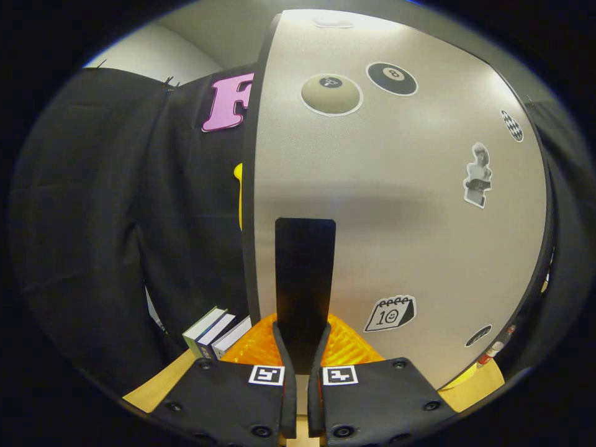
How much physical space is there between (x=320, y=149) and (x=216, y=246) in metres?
0.65

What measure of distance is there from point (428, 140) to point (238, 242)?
66.4cm

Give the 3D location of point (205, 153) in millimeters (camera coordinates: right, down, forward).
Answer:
(-367, -320, 685)

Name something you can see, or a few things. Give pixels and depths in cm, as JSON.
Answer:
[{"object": "cabinet door", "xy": [399, 205], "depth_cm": 14.3}]

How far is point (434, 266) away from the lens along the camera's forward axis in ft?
0.47

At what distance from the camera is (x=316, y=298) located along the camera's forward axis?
0.376ft

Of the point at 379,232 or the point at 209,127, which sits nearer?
the point at 379,232

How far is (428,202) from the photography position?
0.14 m

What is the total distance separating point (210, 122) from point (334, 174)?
2.635 ft

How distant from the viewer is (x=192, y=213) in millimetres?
693

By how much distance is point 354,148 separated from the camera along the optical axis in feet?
0.47

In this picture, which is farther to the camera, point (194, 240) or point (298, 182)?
point (194, 240)

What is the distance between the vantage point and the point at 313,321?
0.376 feet

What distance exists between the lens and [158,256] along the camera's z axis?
703 mm

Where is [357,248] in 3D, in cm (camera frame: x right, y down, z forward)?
(4.6, 2.2, 15.1)

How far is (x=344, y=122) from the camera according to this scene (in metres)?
0.14

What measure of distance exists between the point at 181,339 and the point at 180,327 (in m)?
0.12

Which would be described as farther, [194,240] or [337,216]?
[194,240]
